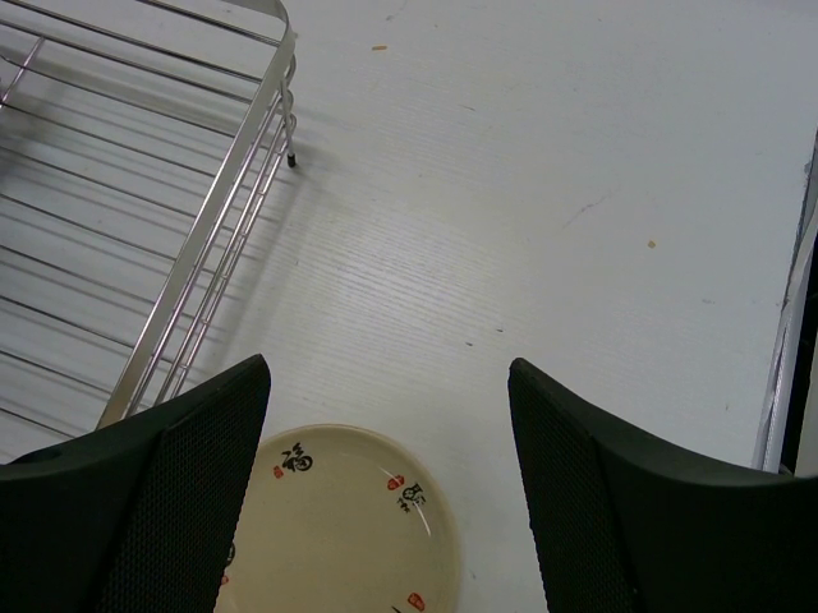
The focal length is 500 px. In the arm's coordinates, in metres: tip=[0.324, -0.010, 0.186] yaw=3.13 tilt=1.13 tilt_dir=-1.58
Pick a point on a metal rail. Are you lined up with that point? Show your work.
Metal rail: pixel (790, 332)
Where the gripper would land if it went straight down: (400, 406)
Gap right in the picture ≈ 0.260 m
Gap up in the picture ≈ 0.052 m
Picture right, in the arm's axes = (cos(yaw), sin(yaw)) = (cos(3.13), sin(3.13)) = (-1.000, 0.012)
Picture up, in the arm's axes = (-sin(yaw), cos(yaw)) = (-0.012, -1.000)
Move = gap right · picture right + gap up · picture up = 0.260 · (-1.000, 0.012) + 0.052 · (-0.012, -1.000) = (-0.261, -0.049) m
Goal = tip + move = (0.324, -0.010) + (-0.261, -0.049) = (0.063, -0.059) m
Distance to move = √((-0.261)² + (-0.049)²) = 0.266 m
Lined up (within 0.02 m)? 0.266 ≥ 0.02, so no
